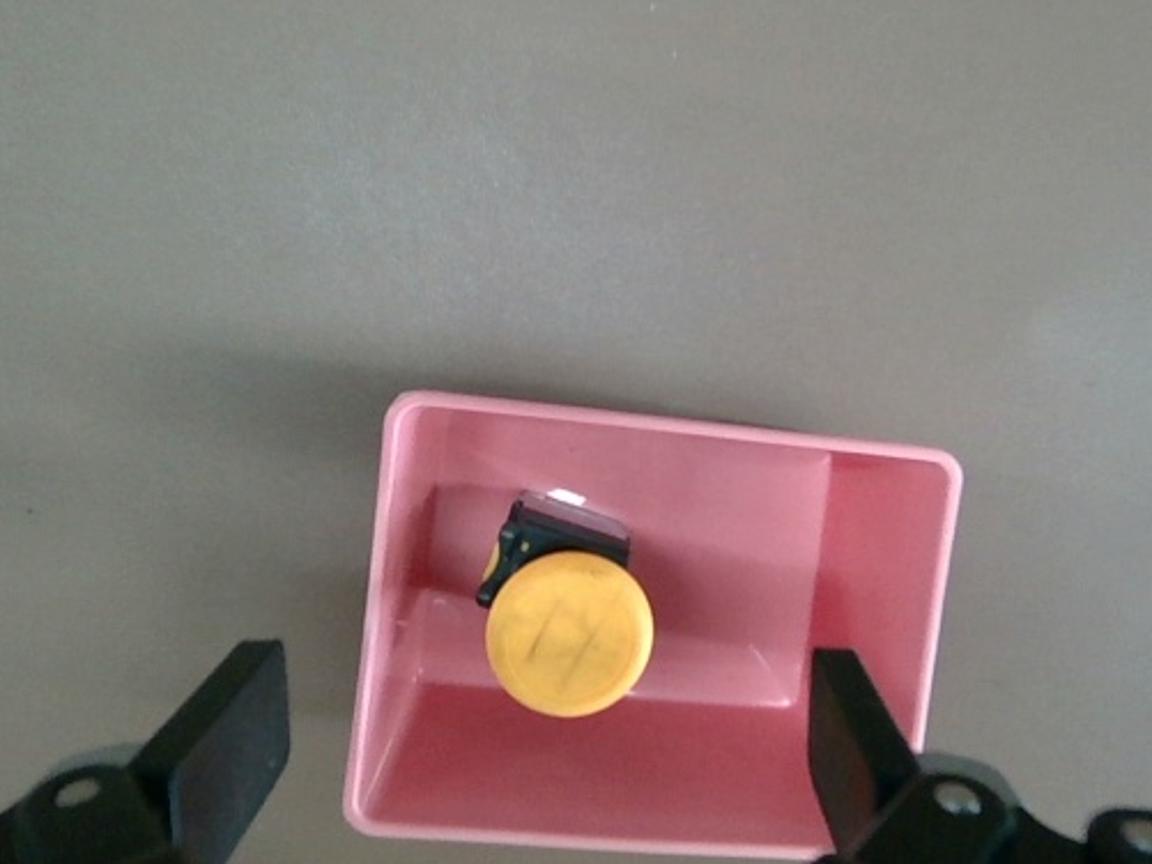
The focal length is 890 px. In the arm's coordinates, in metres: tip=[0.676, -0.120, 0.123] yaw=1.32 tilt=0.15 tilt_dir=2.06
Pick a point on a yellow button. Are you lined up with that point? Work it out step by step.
Yellow button: pixel (571, 628)
Spot straight below the gripper: (547, 606)
Error right in the image ≈ 0.005 m
Error up in the image ≈ -0.005 m
Image right, in the arm's axes = (cos(yaw), sin(yaw)) = (cos(1.32), sin(1.32)) = (0.248, 0.969)
Image up, in the arm's axes = (-sin(yaw), cos(yaw)) = (-0.969, 0.248)
Move = error right × image right + error up × image up = 0.005 × (0.248, 0.969) + (-0.005) × (-0.969, 0.248) = (0.006, 0.004) m
Target = tip + move = (0.676, -0.120) + (0.006, 0.004) = (0.682, -0.116) m
Distance to move = √(0.006² + 0.004²) = 0.007 m
Lined up (within 0.02 m)? 0.007 < 0.02, so yes
